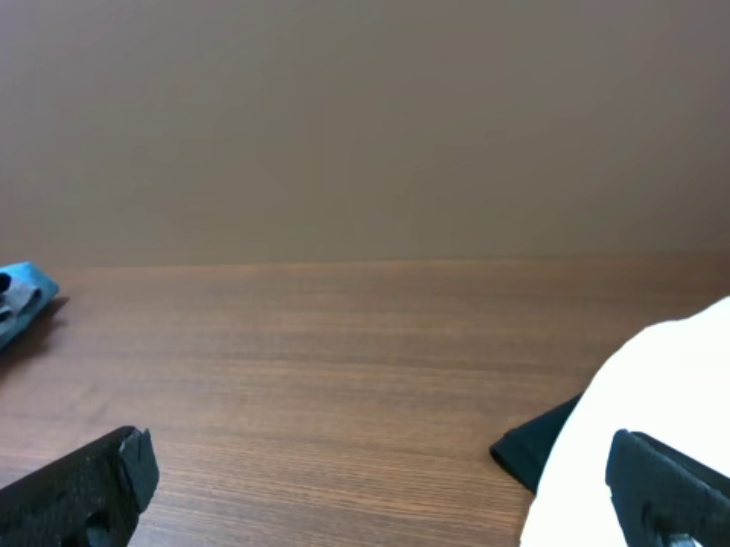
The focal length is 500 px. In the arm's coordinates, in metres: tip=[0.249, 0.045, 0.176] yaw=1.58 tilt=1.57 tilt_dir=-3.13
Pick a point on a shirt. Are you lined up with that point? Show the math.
Shirt: at (721, 379)
Where the gripper would land, going straight down: below the picture
Error right in the picture: about 0.218 m
Error up in the picture: about 0.213 m
Picture right, in the arm's axes = (cos(yaw), sin(yaw)) = (cos(1.58), sin(1.58)) = (-0.009, 1.000)
Picture up, in the arm's axes = (-sin(yaw), cos(yaw)) = (-1.000, -0.009)
Move = error right * picture right + error up * picture up = 0.218 * (-0.009, 1.000) + 0.213 * (-1.000, -0.009) = (-0.215, 0.216) m
Goal = tip + move = (0.249, 0.045) + (-0.215, 0.216) = (0.034, 0.261) m
Length of the move = sqrt((-0.215)^2 + 0.216^2) = 0.305 m
Lined up (within 0.02 m)? 0.305 >= 0.02, so no
